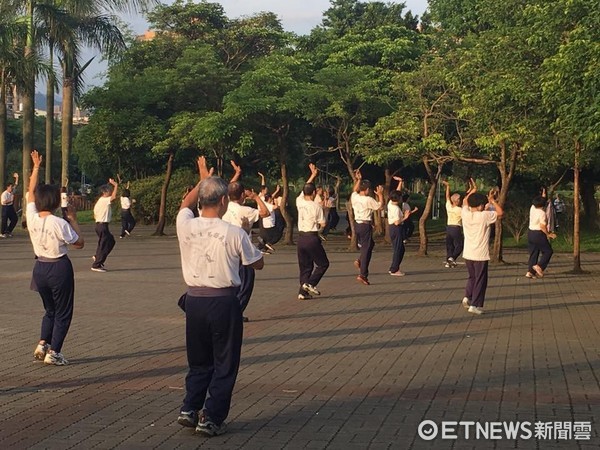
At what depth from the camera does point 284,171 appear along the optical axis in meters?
28.7

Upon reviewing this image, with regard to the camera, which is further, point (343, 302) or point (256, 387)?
point (343, 302)

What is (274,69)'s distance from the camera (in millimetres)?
27500

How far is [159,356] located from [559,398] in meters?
3.95

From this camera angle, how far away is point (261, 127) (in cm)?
2838

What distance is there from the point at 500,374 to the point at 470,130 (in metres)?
14.6

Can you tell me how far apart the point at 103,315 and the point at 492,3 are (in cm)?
1274

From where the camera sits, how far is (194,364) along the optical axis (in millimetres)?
6410

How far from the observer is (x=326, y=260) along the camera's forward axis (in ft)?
48.4

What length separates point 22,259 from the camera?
2181 centimetres

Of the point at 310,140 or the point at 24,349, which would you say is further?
the point at 310,140

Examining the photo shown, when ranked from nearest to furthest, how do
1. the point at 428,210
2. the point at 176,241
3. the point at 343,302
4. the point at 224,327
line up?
the point at 224,327, the point at 343,302, the point at 428,210, the point at 176,241

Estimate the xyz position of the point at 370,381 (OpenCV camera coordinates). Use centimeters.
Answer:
(61, 136, 827)

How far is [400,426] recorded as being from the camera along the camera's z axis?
21.7ft

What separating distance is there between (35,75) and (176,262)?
1191 centimetres

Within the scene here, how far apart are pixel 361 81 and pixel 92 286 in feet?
40.7

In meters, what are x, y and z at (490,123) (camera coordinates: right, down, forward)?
(4.04, -2.15, 20.20)

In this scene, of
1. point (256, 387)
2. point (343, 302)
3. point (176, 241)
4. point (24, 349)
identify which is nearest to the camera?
point (256, 387)

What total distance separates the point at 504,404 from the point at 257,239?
72.1 ft

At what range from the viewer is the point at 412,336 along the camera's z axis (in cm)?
1102

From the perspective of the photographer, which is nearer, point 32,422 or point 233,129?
point 32,422

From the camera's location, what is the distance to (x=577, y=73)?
1466 centimetres

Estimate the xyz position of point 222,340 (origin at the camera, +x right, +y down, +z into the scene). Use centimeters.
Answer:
(-51, 76, 630)
